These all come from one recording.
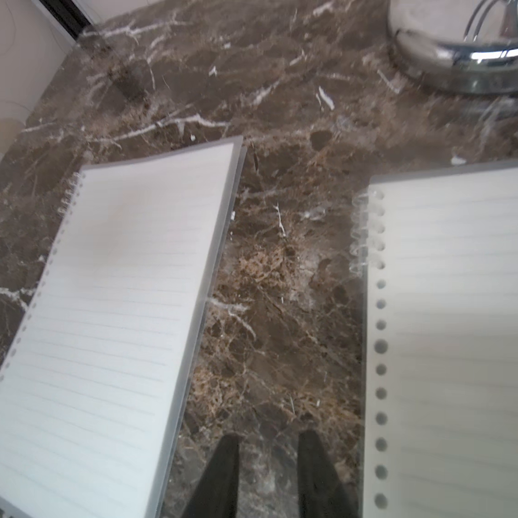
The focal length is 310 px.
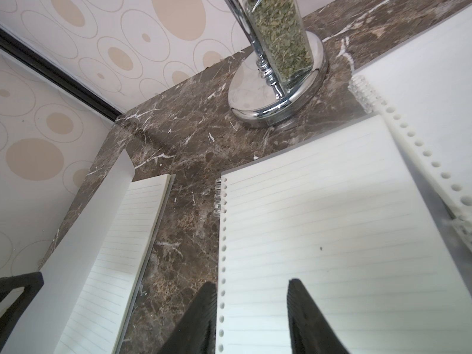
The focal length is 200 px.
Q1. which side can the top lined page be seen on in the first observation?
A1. Left

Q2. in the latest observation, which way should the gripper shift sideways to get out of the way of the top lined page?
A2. Left

